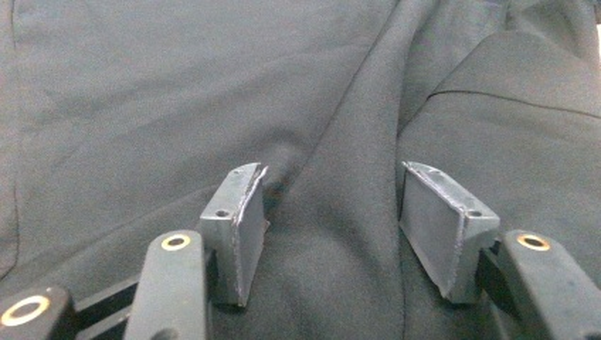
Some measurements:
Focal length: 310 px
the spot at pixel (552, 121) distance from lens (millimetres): 127
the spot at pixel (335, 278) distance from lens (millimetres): 83
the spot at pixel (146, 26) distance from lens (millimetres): 175
